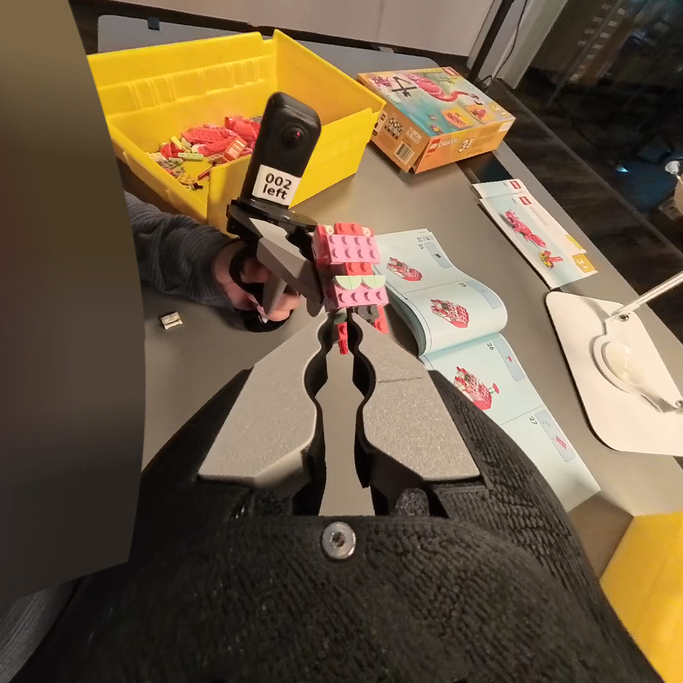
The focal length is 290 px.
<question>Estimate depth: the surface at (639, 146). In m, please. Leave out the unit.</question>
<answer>2.659</answer>
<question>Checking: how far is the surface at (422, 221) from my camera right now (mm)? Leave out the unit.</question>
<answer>451</answer>
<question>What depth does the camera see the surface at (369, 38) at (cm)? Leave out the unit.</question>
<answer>245.5</answer>
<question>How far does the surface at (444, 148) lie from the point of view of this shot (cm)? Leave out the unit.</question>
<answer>49.0</answer>
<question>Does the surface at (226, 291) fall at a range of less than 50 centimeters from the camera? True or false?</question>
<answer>true</answer>
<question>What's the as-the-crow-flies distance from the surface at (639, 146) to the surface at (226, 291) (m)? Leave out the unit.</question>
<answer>4.123</answer>
